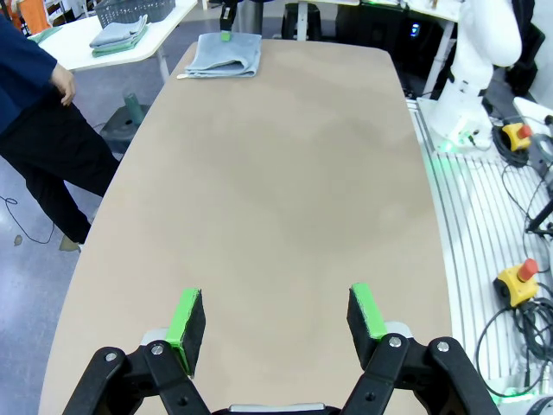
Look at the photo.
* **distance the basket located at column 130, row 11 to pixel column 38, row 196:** 80 centimeters.
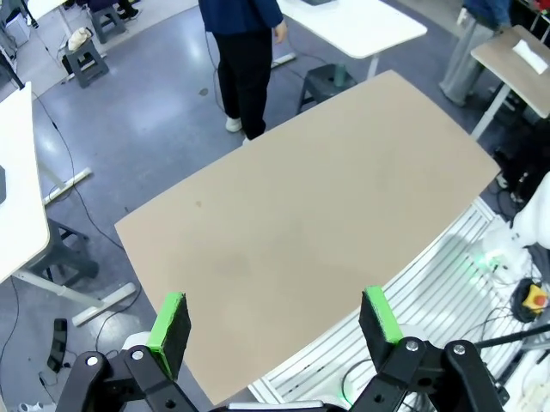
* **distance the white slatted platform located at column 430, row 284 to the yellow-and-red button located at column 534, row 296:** 43 centimeters.
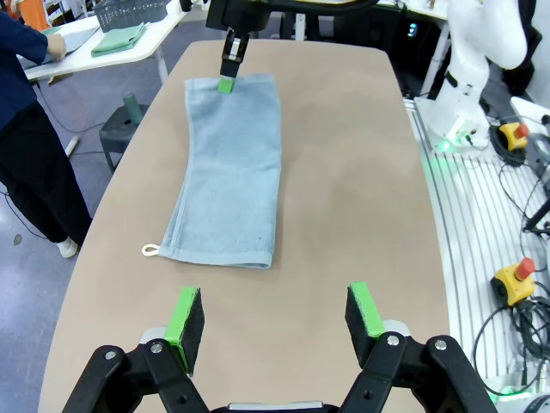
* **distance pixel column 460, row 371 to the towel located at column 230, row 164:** 52 centimeters.
